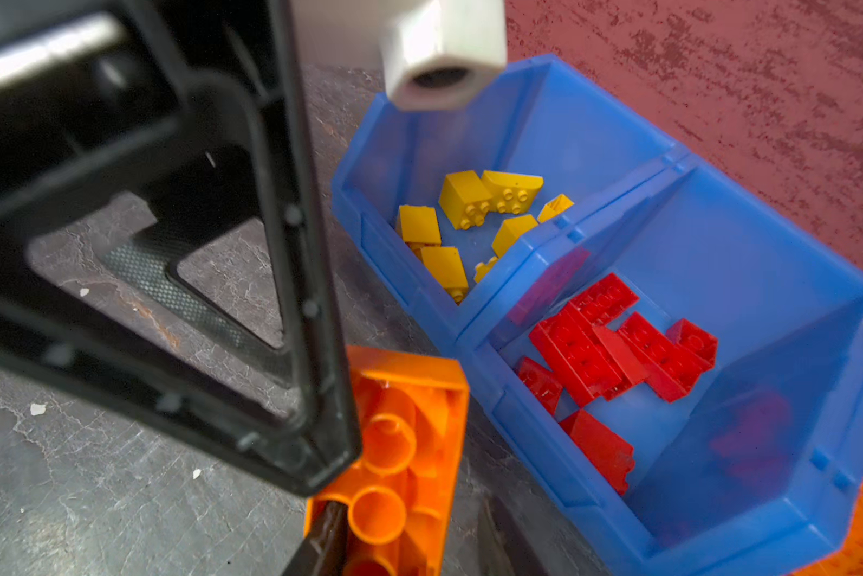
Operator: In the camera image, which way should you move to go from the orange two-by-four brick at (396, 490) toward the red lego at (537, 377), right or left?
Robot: Right
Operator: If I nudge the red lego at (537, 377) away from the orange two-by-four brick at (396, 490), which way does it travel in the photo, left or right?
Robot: Right
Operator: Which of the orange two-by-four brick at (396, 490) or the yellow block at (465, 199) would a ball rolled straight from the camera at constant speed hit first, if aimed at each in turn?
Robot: The orange two-by-four brick
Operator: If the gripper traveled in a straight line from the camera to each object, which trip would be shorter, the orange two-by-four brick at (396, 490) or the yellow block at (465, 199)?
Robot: The orange two-by-four brick
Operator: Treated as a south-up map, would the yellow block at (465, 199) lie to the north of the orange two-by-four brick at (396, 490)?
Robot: No
